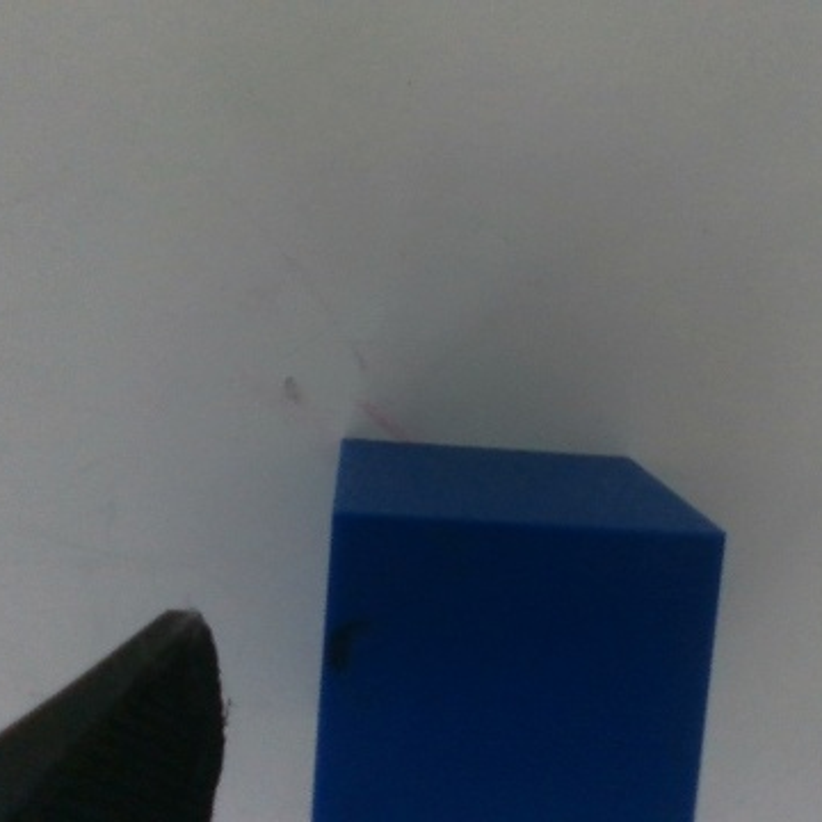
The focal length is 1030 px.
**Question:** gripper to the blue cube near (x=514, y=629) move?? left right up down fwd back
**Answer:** Left 1 mm, then up 3 mm, then forward 9 mm

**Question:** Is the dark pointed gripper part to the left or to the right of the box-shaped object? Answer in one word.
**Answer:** Left

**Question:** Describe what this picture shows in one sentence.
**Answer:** A blue block sits on a pale, lightly scuffed surface, with the dark tip of a gripper finger at the lower left.

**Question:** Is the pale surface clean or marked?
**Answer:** The pale surface is marked with a few faint scuffs and reddish streaks.

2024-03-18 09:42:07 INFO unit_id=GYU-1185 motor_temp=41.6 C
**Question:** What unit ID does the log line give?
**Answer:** The log line gives the unit ID as GYU-1185.

